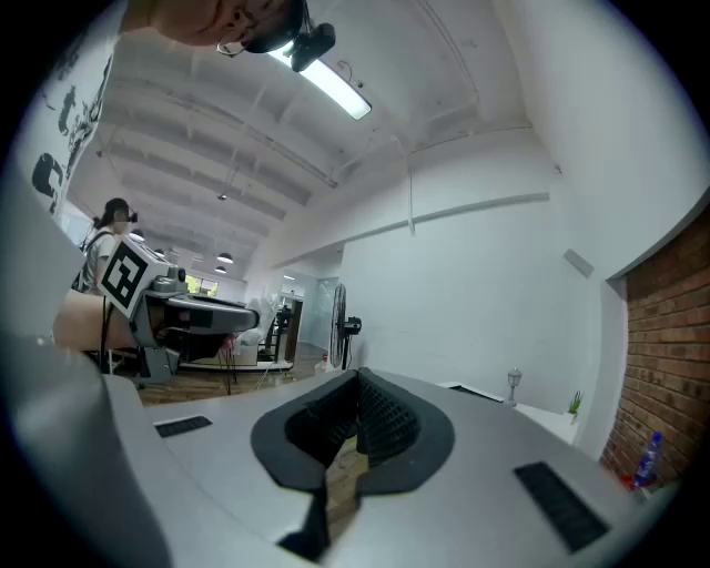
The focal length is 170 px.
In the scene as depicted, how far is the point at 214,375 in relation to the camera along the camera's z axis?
1781 mm

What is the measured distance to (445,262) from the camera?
144.7 centimetres

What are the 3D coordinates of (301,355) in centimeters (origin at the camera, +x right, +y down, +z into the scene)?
(-134.1, 178.4, 377.4)

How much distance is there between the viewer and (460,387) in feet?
2.42

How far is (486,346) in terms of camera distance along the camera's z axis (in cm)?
103.9

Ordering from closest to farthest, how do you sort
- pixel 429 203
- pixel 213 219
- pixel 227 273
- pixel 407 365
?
pixel 407 365
pixel 429 203
pixel 213 219
pixel 227 273

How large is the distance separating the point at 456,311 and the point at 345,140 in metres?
2.94

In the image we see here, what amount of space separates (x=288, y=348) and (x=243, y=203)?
3996 mm

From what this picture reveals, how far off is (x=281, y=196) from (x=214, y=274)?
4.31 metres

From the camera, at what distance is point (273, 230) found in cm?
574.9

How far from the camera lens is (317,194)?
3783 millimetres

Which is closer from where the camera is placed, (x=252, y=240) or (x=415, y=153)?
(x=415, y=153)

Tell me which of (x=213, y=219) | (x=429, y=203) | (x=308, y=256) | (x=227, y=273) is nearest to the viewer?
(x=429, y=203)

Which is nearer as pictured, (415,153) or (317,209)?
(415,153)

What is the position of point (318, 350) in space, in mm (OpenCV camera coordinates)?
(-1069, 1937, 4529)

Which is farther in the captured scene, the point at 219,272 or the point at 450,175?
the point at 219,272

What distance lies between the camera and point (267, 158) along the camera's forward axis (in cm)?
270.5

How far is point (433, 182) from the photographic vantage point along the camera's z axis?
65.81 inches

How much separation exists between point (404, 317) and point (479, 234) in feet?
3.45

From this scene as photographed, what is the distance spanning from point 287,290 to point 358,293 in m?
3.42

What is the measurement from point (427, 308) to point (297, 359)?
317.1 centimetres

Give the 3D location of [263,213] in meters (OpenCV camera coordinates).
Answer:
(-2.903, -2.150, 4.633)

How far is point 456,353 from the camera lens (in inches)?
46.38
